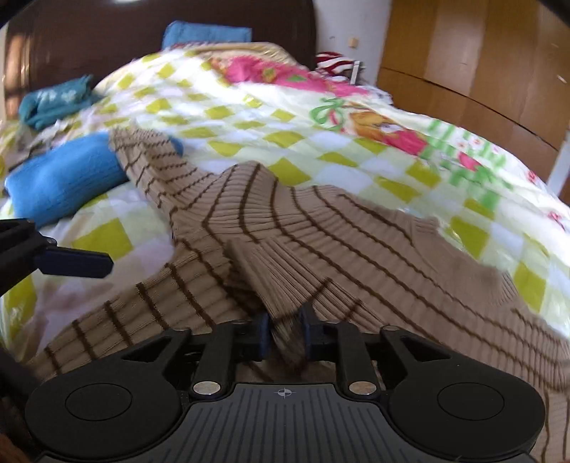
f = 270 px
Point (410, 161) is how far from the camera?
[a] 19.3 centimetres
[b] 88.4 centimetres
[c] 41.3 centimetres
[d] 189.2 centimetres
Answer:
[c]
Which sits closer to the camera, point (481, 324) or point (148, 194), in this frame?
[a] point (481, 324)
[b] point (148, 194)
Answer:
[a]
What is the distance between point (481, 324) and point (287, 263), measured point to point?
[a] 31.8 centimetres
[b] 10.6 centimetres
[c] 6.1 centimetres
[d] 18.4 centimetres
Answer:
[d]
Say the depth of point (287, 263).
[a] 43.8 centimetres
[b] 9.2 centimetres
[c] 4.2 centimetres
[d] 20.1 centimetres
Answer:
[d]
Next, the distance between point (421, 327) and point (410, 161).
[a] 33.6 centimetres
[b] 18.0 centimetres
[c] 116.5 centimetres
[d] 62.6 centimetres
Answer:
[a]
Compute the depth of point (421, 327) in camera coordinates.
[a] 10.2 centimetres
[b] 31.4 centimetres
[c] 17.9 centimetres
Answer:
[c]
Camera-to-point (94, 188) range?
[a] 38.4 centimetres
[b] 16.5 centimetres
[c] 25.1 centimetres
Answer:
[c]
